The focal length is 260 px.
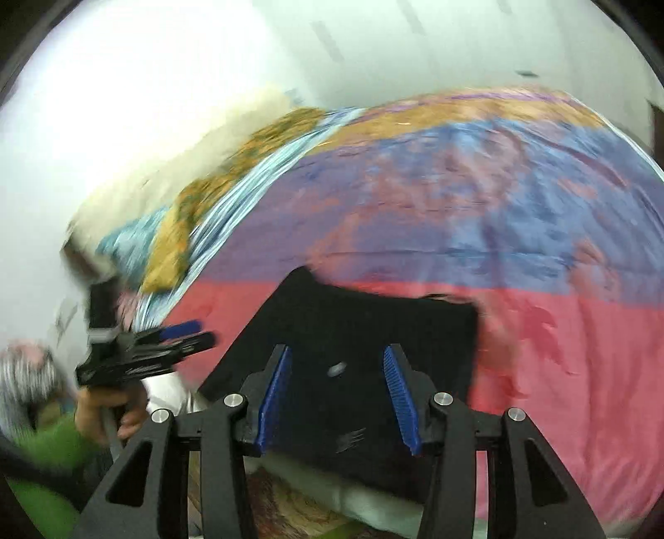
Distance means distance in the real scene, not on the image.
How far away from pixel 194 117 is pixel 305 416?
149.8cm

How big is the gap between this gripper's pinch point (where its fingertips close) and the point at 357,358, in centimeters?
16.9

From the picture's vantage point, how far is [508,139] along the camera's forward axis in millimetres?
478

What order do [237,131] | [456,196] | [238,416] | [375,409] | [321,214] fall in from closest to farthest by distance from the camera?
[238,416] < [375,409] < [456,196] < [321,214] < [237,131]

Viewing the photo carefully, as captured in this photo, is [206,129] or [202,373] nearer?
[202,373]

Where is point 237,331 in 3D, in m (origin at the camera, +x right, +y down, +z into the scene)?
(-0.180, 0.085, 0.439)

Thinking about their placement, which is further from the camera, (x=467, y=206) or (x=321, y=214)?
(x=321, y=214)

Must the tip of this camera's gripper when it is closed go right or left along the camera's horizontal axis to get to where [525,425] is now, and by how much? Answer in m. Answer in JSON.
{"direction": "right", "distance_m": 0.063}

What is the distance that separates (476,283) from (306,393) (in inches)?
9.93

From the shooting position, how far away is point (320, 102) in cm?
208.7

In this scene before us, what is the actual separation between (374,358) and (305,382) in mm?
89

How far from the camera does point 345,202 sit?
582mm

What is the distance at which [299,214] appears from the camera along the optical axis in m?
0.64

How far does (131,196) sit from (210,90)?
2.940ft

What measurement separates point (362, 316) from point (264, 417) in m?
0.26

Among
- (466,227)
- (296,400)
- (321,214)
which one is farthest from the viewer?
(321,214)

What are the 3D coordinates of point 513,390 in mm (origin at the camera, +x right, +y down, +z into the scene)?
(170, 102, 187)

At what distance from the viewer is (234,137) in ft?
3.94

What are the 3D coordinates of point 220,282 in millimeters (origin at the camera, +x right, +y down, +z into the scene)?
(-292, -6, 598)

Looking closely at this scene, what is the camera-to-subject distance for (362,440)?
21.0 centimetres

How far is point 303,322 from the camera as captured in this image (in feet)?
1.20

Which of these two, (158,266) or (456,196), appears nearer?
(456,196)

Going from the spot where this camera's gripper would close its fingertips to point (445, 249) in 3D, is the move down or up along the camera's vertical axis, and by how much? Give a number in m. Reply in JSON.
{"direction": "up", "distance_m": 0.089}

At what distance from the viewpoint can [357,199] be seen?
569 mm

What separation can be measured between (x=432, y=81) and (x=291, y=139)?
1430 millimetres

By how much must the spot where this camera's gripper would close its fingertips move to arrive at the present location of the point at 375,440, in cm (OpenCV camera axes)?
(3.5, 10.9, 7.6)

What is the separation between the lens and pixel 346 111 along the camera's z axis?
4.683ft
